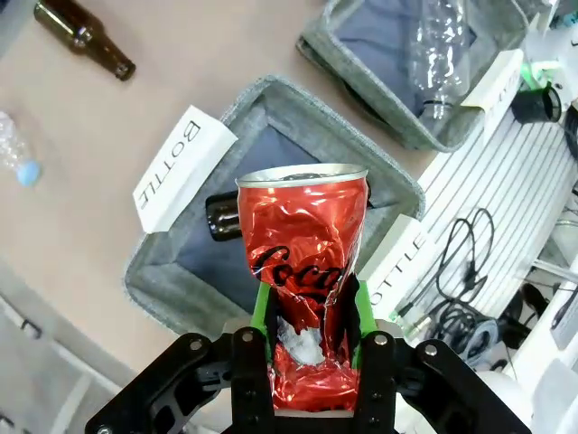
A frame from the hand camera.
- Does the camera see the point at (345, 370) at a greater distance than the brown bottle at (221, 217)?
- No.
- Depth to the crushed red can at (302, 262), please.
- ~0.120 m.
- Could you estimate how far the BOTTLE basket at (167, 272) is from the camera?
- ~0.389 m.
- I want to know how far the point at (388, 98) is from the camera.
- ~0.314 m.
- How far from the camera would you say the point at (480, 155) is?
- ~0.602 m.
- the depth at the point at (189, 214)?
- ~0.384 m.
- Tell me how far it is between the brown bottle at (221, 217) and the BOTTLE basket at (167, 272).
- ~0.113 m.
